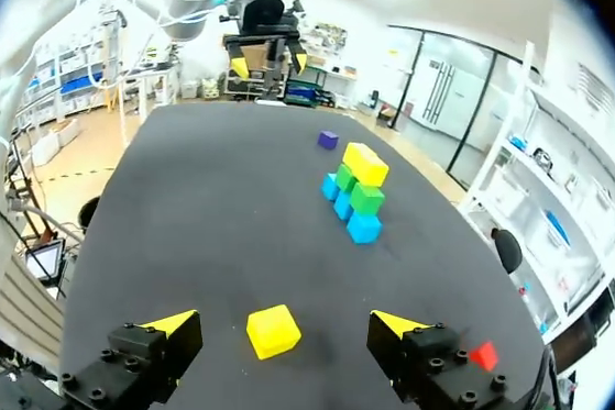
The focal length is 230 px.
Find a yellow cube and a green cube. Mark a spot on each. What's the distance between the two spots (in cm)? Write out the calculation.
Yellow cube: pixel (370, 169), depth ≈ 25.8 cm
Green cube: pixel (368, 199), depth ≈ 26.1 cm
Difference in the image plane ≈ 3.6 cm
Depth difference = 26.1 − 25.8 = 0.3 cm
Total distance = √(difference in the image plane² + depth difference²) = √(3.6² + 0.3²) = 3.6 cm
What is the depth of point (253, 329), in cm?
15.7
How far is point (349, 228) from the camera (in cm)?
29.4
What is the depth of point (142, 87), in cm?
186.2
